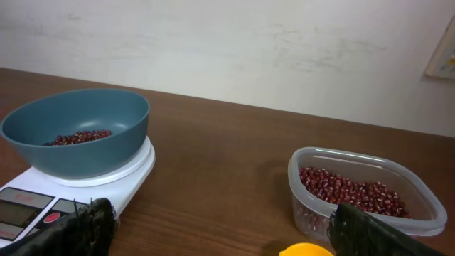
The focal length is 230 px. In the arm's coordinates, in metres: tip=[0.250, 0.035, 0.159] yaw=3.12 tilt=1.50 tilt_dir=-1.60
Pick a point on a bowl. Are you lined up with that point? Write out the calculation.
Bowl: at (111, 109)
Where the gripper would land if lowered vertically: below the image
Offset right in the image ≈ -0.187 m
Offset up in the image ≈ 0.288 m
Image right, in the arm's axes = (cos(yaw), sin(yaw)) = (cos(3.12), sin(3.12)) = (-1.000, 0.022)
Image up, in the arm's axes = (-sin(yaw), cos(yaw)) = (-0.022, -1.000)
Move = offset right * image right + offset up * image up = -0.187 * (-1.000, 0.022) + 0.288 * (-0.022, -1.000) = (0.181, -0.292) m
Target = tip + move = (0.250, 0.035) + (0.181, -0.292) = (0.431, -0.257) m
Length of the move = sqrt(0.181^2 + (-0.292)^2) = 0.344 m
Lined up (within 0.02 m)? 0.344 >= 0.02, so no
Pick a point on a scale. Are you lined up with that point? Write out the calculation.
Scale: at (38, 195)
Where the gripper would land if lowered vertically: below the image
Offset right in the image ≈ -0.219 m
Offset up in the image ≈ 0.137 m
Image right, in the arm's axes = (cos(yaw), sin(yaw)) = (cos(3.12), sin(3.12)) = (-1.000, 0.022)
Image up, in the arm's axes = (-sin(yaw), cos(yaw)) = (-0.022, -1.000)
Move = offset right * image right + offset up * image up = -0.219 * (-1.000, 0.022) + 0.137 * (-0.022, -1.000) = (0.216, -0.142) m
Target = tip + move = (0.250, 0.035) + (0.216, -0.142) = (0.466, -0.107) m
Length of the move = sqrt(0.216^2 + (-0.142)^2) = 0.258 m
Lined up (within 0.02 m)? 0.258 >= 0.02, so no
